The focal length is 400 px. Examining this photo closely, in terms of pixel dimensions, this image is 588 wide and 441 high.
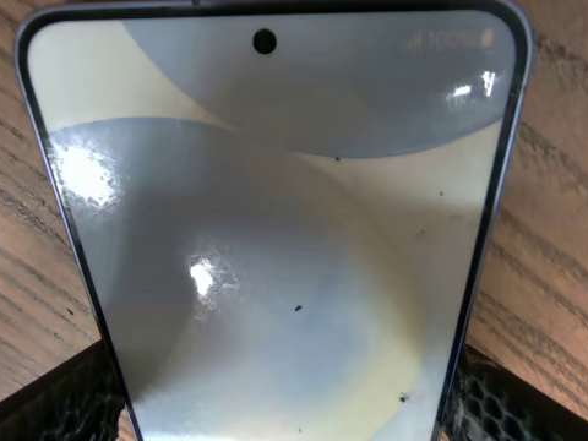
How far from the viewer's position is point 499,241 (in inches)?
3.27

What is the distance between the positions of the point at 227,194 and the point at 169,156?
1.1cm

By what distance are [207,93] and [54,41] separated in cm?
2.3

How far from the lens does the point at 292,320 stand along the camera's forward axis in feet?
0.252

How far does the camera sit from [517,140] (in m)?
0.073

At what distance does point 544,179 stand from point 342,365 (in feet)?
0.178

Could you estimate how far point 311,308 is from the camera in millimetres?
75

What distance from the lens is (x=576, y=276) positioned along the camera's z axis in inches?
3.43

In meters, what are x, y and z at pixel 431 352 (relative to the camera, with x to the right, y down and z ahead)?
(0.028, 0.027, 0.081)

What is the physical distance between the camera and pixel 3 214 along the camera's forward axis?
8.0 cm

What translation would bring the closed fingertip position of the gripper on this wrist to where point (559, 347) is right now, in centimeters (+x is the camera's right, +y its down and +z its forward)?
(6.6, -0.3, 0.1)

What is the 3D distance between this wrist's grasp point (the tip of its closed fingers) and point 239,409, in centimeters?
1.5

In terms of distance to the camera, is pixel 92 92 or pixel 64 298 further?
pixel 64 298

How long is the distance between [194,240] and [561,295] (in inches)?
3.20

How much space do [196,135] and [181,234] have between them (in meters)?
0.018

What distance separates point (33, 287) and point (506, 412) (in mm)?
99

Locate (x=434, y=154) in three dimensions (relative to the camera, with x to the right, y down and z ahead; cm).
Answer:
(2.2, -1.0, 6.1)

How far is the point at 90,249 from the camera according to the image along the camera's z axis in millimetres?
72

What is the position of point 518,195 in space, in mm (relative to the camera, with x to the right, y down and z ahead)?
(44, -5, 78)

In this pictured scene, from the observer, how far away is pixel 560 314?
0.092 metres

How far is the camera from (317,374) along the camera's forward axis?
8.4 centimetres

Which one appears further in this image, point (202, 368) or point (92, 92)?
point (202, 368)

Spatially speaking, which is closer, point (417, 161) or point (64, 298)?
point (417, 161)

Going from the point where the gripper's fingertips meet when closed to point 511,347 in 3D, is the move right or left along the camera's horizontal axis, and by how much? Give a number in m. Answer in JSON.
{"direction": "right", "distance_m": 0.055}
